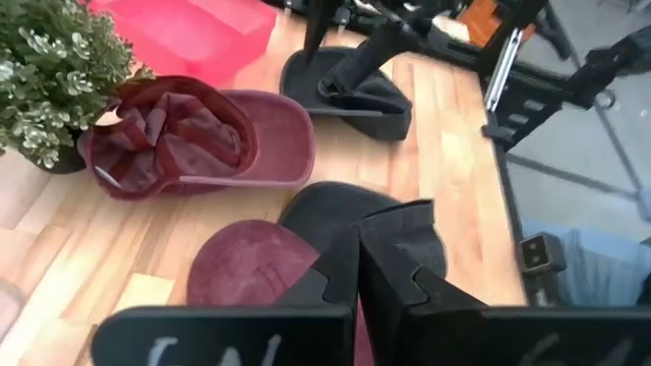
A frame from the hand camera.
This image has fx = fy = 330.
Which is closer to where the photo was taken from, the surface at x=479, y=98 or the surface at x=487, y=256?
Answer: the surface at x=487, y=256
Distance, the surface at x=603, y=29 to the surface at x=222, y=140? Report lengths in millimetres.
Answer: about 3842 mm
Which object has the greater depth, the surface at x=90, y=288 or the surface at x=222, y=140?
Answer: the surface at x=222, y=140
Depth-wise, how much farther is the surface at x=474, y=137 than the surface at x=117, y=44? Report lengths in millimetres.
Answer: about 300 mm
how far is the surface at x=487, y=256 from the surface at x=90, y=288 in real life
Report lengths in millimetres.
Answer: about 471 mm
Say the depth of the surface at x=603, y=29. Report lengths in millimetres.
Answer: about 2915 mm
